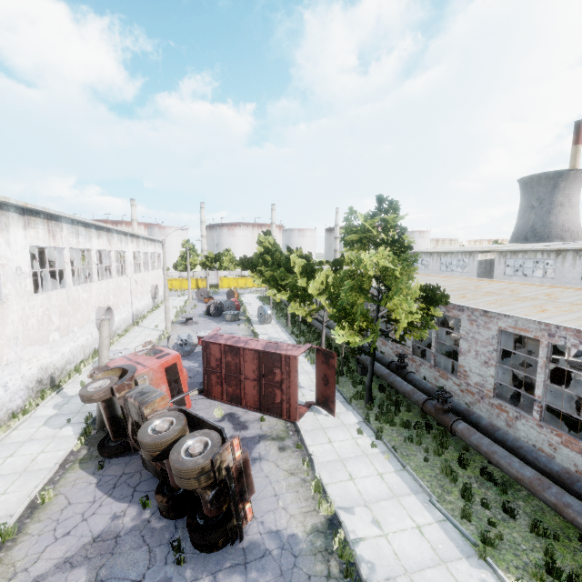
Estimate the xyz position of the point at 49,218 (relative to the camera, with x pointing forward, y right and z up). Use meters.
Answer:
(16.94, -14.05, 4.21)

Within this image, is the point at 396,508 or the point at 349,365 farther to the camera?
the point at 349,365

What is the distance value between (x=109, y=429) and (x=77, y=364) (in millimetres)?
11324

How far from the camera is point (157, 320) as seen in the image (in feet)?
111

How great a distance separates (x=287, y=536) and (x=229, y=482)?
8.54 feet

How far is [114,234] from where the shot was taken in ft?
88.7

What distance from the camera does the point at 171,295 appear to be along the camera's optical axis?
56.1 m

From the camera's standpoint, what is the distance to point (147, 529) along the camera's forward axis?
7984 mm

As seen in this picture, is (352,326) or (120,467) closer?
(120,467)

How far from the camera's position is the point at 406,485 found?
31.1ft

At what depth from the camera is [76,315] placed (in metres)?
19.7

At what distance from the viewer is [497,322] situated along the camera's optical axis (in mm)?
12586

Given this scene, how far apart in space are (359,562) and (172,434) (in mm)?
5583

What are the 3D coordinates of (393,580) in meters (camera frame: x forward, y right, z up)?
(6.71, 2.36, -6.68)

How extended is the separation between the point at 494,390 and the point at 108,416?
16033 millimetres

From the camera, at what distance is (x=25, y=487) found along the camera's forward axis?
945 centimetres

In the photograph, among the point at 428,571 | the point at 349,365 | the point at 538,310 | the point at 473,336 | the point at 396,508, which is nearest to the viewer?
the point at 428,571

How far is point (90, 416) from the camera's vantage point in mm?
13117

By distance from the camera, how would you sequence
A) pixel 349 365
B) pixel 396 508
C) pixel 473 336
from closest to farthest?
pixel 396 508
pixel 473 336
pixel 349 365

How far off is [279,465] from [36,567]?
6.67 m

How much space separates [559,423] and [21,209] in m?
25.9

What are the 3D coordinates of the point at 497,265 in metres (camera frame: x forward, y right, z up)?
(36.72, 26.10, 3.16)

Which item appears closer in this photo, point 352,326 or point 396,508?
point 396,508
